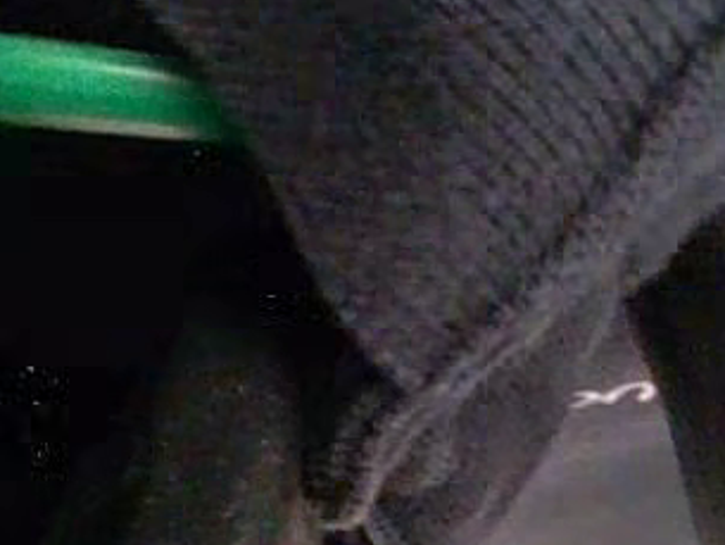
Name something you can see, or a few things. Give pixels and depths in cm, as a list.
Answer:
- green bar (39, 82): 6.3 cm

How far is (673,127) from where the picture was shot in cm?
5.9

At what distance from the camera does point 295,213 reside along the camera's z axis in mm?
62

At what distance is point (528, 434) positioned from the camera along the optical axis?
0.283 feet

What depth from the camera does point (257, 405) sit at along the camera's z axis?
62 mm

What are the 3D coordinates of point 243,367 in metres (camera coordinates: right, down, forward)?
(-0.008, 0.006, 0.064)

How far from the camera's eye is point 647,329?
0.09 metres

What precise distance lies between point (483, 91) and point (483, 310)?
0.046 ft

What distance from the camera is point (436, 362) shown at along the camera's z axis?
0.06m

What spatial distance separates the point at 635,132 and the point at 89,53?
0.118ft

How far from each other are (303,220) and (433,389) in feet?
0.05

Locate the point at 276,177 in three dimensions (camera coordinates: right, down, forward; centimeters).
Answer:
(-0.6, -0.6, 6.2)

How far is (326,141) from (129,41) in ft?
0.06

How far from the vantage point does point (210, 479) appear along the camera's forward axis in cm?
5.8

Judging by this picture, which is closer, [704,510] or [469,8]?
[469,8]

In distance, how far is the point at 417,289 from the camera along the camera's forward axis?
61mm
